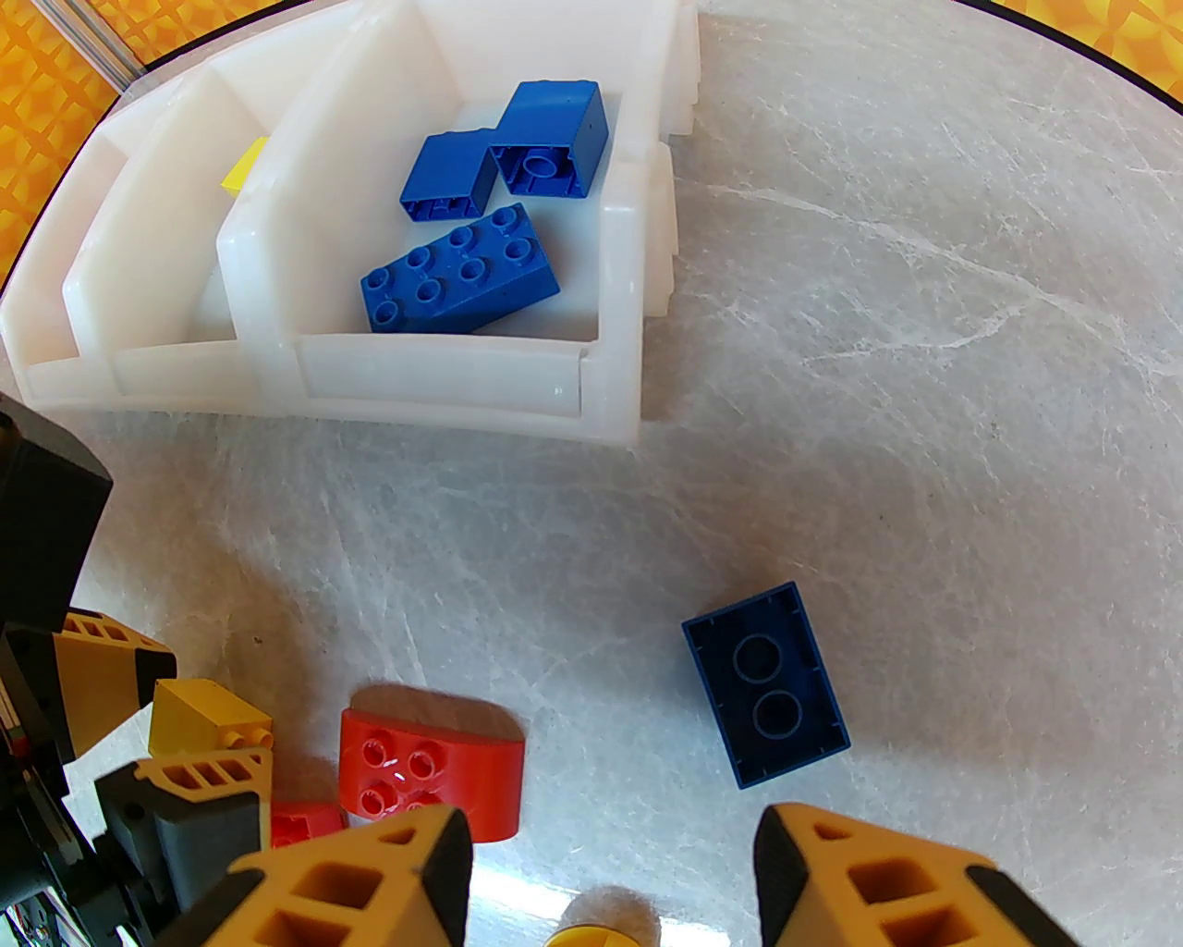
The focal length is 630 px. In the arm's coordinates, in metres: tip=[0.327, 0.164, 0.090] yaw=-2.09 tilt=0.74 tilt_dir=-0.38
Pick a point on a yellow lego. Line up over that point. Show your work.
Yellow lego: at (199, 715)
Going straight down, the gripper lands at: (645, 748)
Error right in the picture ≈ -0.143 m
Error up in the picture ≈ 0.001 m
Picture right, in the arm's axes = (cos(yaw), sin(yaw)) = (cos(-2.09), sin(-2.09)) = (-0.496, -0.868)
Picture up, in the arm's axes = (-sin(yaw), cos(yaw)) = (0.868, -0.496)
Move = error right × picture right + error up × picture up = -0.143 × (-0.496, -0.868) + 0.001 × (0.868, -0.496) = (0.072, 0.124) m
New position = tip + move = (0.327, 0.164) + (0.072, 0.124) = (0.399, 0.288) m
Distance to move = √(0.072² + 0.124²) = 0.143 m
Lined up already (within 0.02 m)? 0.143 ≥ 0.02, so no
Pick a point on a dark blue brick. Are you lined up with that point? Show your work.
Dark blue brick: at (548, 140)
Going straight down, the gripper lands at: (645, 748)
Error right in the picture ≈ -0.024 m
Error up in the picture ≈ 0.196 m
Picture right, in the arm's axes = (cos(yaw), sin(yaw)) = (cos(-2.09), sin(-2.09)) = (-0.496, -0.868)
Picture up, in the arm's axes = (-sin(yaw), cos(yaw)) = (0.868, -0.496)
Move = error right × picture right + error up × picture up = -0.024 × (-0.496, -0.868) + 0.196 × (0.868, -0.496) = (0.182, -0.076) m
New position = tip + move = (0.327, 0.164) + (0.182, -0.076) = (0.509, 0.088) m
Distance to move = √(0.182² + (-0.076)²) = 0.197 m
Lined up (within 0.02 m)? 0.197 ≥ 0.02, so no
